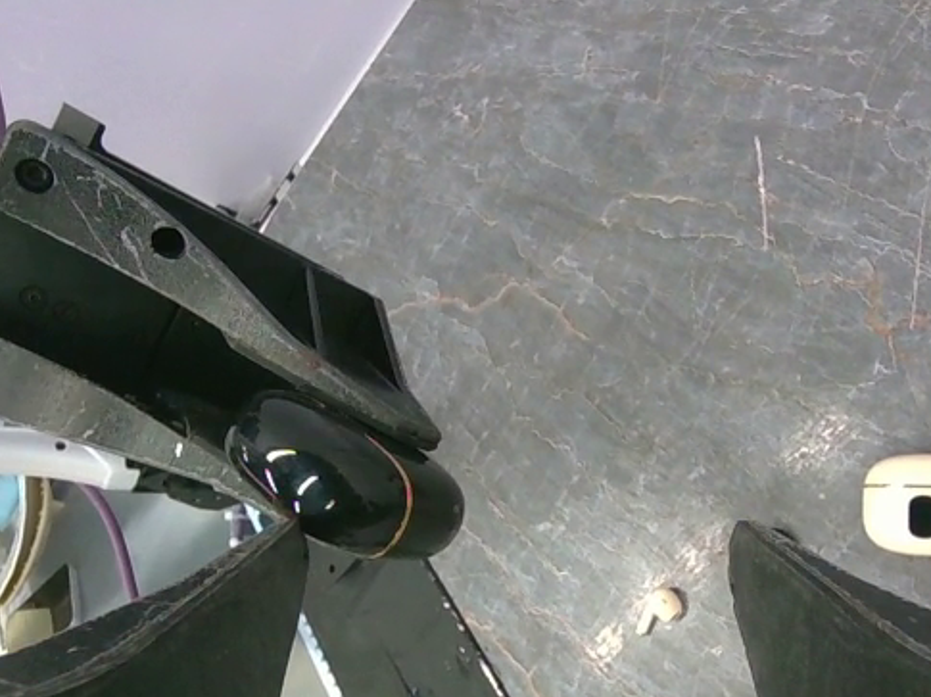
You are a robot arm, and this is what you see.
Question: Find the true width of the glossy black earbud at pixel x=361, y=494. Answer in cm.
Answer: ~2.4 centimetres

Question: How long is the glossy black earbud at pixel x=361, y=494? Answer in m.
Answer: ~0.054 metres

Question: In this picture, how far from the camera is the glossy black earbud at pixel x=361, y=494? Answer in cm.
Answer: ~14.8 centimetres

